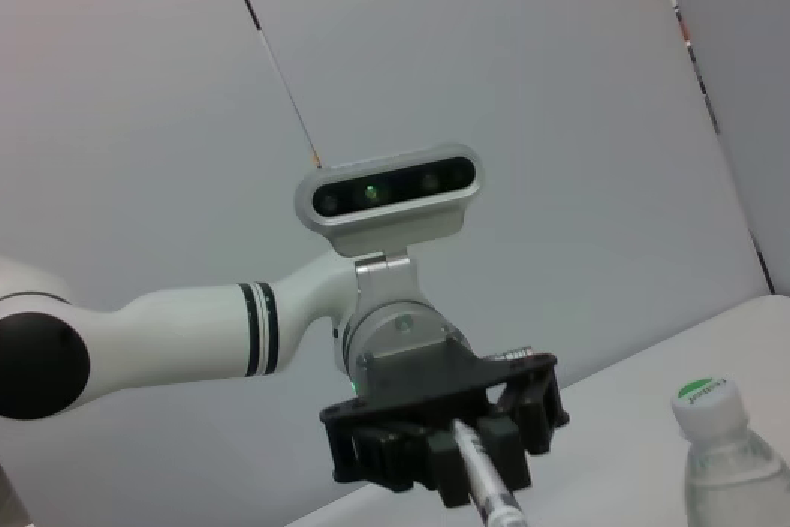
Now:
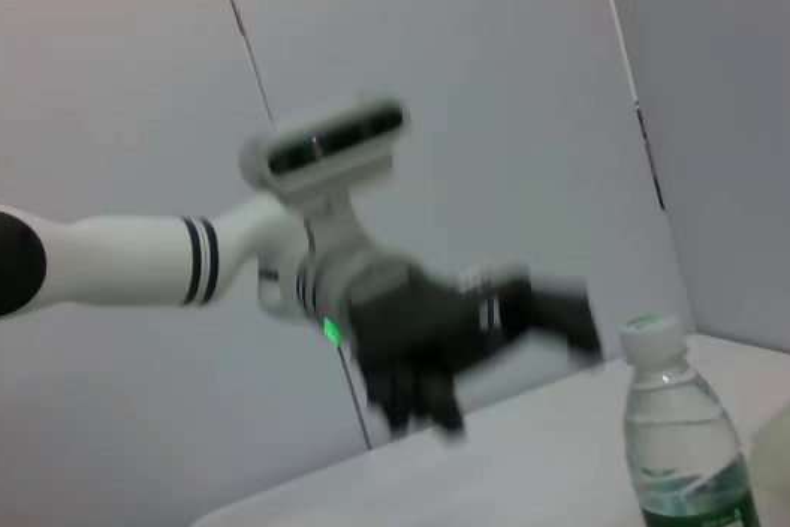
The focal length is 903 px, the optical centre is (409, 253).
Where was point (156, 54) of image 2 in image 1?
[173, 65]
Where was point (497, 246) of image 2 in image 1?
[549, 222]
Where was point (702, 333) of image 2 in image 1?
[775, 292]
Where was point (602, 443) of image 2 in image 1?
[672, 437]
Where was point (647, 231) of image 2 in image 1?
[710, 188]
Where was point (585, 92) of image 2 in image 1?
[632, 46]
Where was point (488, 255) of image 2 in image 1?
[540, 232]
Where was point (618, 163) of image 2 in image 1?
[674, 119]
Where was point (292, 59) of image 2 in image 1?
[314, 51]
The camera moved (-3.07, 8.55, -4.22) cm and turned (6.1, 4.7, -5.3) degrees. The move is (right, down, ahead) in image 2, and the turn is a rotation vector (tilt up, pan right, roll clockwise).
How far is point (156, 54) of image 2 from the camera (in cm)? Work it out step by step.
In image 1: (173, 65)
Lens distortion: small
Corrected for the turn = (173, 65) rotated by (-6.1, -4.7, 5.3) degrees = (111, 136)
Shift in y = 136 - 54 = 82 px
Pixels from centre = 136 - 253 = -117 px
Depth = (focal length · move down - pixels from centre · move ahead) / shift = (903 · 8.55 - (-117) · (-4.22)) / 82 = (7720.65 - 493.74) / 82 = 7226.91 / 82 = 88.1 cm
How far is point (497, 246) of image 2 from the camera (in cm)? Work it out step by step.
In image 1: (549, 222)
Lens distortion: small
Corrected for the turn = (549, 222) rotated by (-6.1, -4.7, 5.3) degrees = (472, 328)
Shift in y = 328 - 246 = 82 px
Pixels from centre = 328 - 253 = 75 px
Depth = (focal length · move down - pixels from centre · move ahead) / shift = (903 · 8.55 - 75 · (-4.22)) / 82 = (7720.65 - (-316.5)) / 82 = 8037.15 / 82 = 98.0 cm
